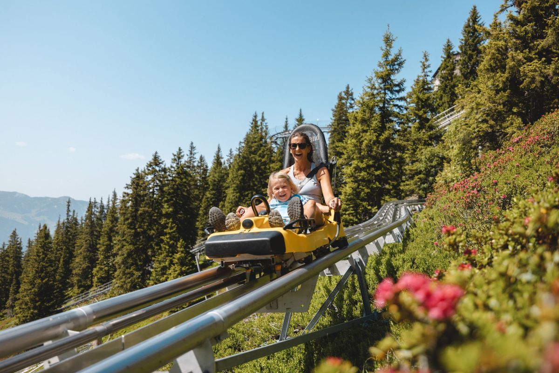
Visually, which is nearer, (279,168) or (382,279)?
(382,279)

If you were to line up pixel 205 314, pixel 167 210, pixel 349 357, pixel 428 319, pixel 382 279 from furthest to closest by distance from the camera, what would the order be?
pixel 167 210
pixel 382 279
pixel 349 357
pixel 205 314
pixel 428 319

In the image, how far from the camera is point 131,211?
104ft

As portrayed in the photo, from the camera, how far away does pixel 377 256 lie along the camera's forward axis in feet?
19.9

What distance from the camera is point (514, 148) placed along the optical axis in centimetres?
905

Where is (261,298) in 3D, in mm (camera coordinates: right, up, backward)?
(-125, -775, -2297)

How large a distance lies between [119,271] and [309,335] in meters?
31.9

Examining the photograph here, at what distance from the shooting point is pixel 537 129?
9500mm

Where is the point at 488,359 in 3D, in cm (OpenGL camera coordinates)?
(40, -33, -63)

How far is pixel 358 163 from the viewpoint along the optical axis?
22.5m

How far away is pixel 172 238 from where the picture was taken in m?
29.9

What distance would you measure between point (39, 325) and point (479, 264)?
2.83 metres

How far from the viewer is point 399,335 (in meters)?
3.15

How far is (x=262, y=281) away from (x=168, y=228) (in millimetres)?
28837

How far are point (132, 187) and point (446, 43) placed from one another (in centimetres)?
4364

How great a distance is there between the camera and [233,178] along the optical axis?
131 feet

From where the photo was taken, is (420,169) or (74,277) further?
(74,277)

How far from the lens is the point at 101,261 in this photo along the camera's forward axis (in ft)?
154

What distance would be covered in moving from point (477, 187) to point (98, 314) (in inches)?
289

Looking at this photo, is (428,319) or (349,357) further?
(349,357)

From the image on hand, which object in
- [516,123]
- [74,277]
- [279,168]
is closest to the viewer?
[516,123]

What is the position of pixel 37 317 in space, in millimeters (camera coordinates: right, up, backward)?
(-28348, -15306, -38719)

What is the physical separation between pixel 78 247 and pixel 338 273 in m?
66.9
